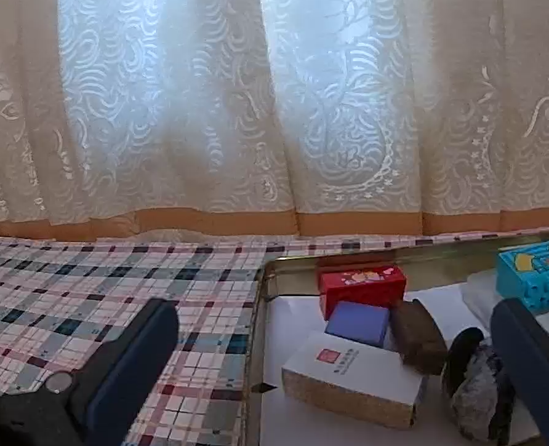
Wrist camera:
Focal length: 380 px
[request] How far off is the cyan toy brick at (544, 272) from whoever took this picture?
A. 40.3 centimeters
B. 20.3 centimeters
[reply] B. 20.3 centimeters
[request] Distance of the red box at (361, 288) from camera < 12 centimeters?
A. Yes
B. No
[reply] B. No
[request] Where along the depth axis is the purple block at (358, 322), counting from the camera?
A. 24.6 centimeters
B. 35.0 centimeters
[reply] A. 24.6 centimeters
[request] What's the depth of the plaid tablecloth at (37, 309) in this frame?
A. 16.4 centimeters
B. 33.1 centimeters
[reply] B. 33.1 centimeters
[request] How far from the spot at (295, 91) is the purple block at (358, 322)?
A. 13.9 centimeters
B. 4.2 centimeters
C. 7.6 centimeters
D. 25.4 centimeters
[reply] D. 25.4 centimeters
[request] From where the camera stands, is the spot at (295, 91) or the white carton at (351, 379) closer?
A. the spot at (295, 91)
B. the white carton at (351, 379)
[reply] B. the white carton at (351, 379)
